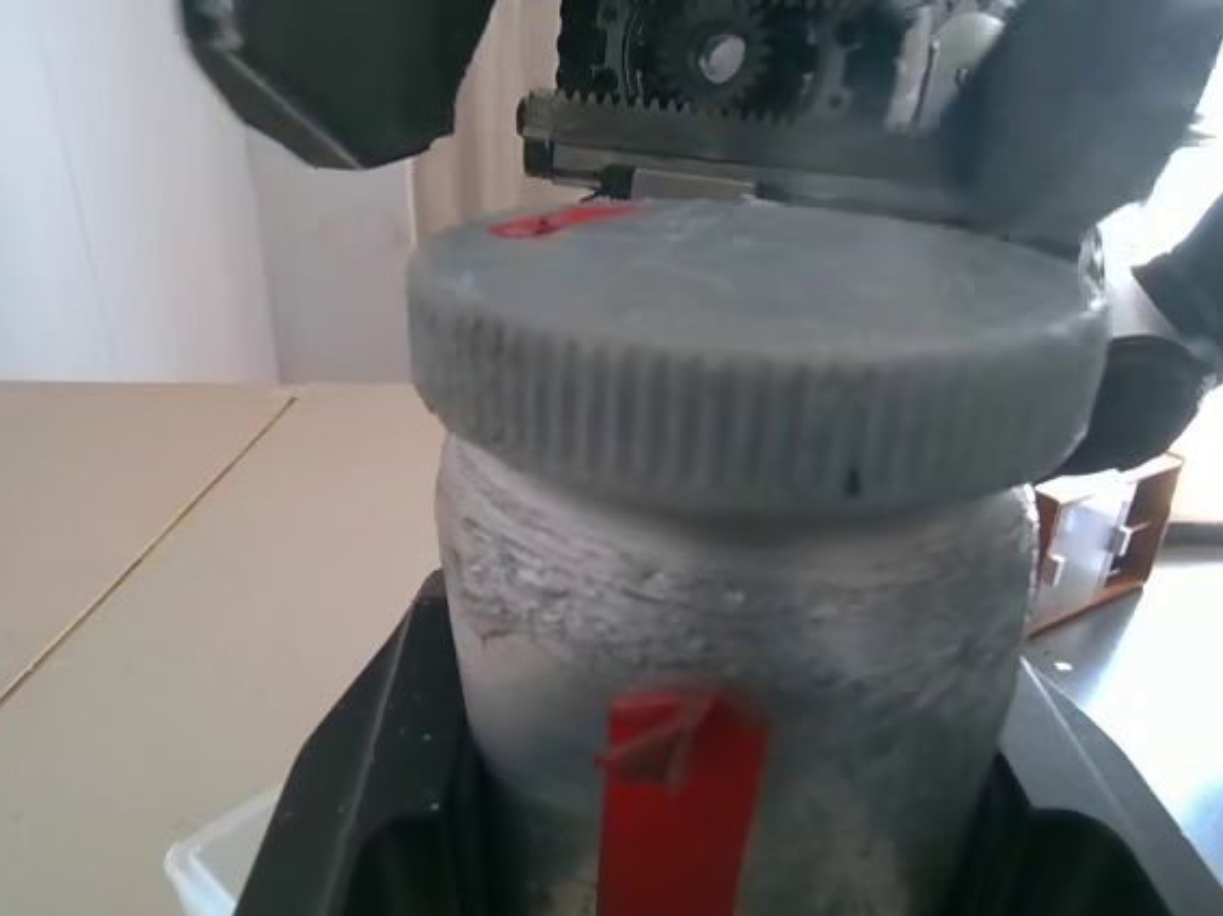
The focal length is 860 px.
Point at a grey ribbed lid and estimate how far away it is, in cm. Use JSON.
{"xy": [794, 409], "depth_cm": 5.4}
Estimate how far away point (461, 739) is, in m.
0.063
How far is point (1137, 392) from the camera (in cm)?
27.8
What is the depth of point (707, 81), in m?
0.091
